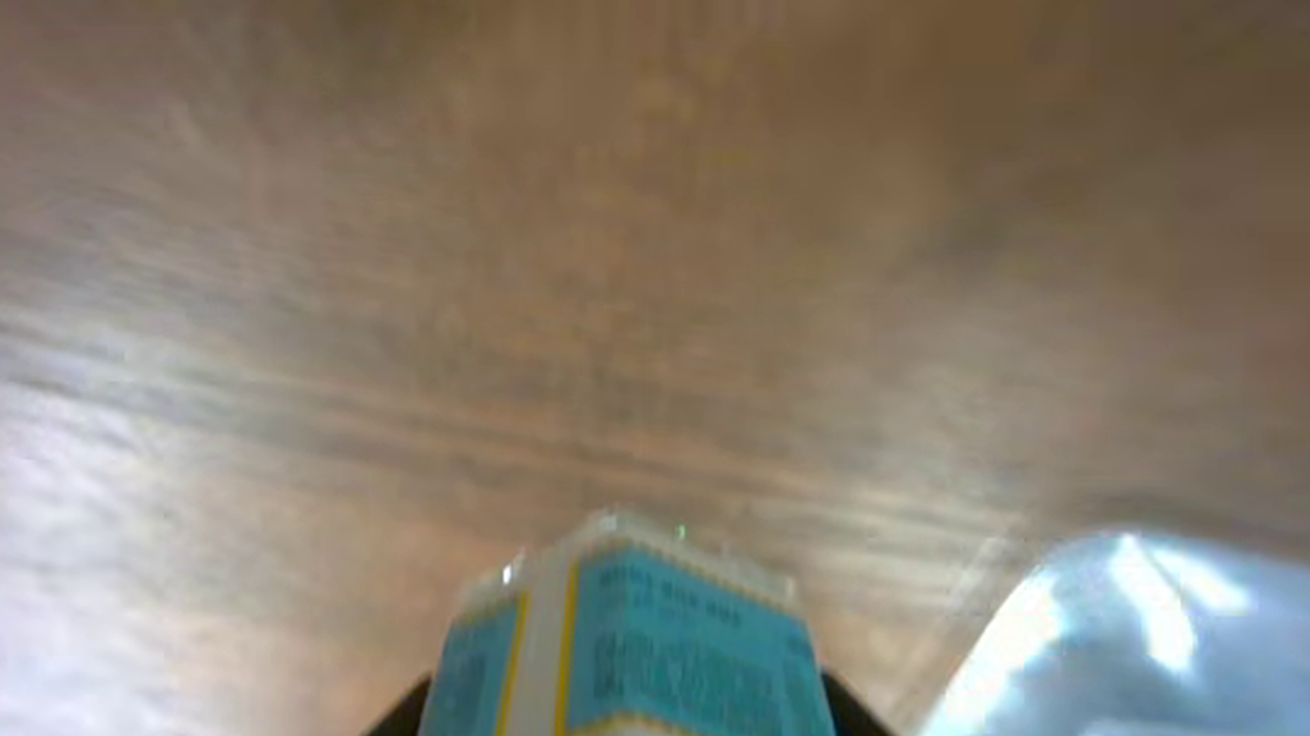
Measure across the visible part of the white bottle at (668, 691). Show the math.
Actual size ≈ 3.9 cm
Opposite edges: (431, 691), (822, 691)
Apparent size = 822 − 431 = 391 px
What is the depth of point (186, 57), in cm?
13.5
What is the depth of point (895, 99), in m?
0.137
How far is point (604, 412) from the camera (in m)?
0.168
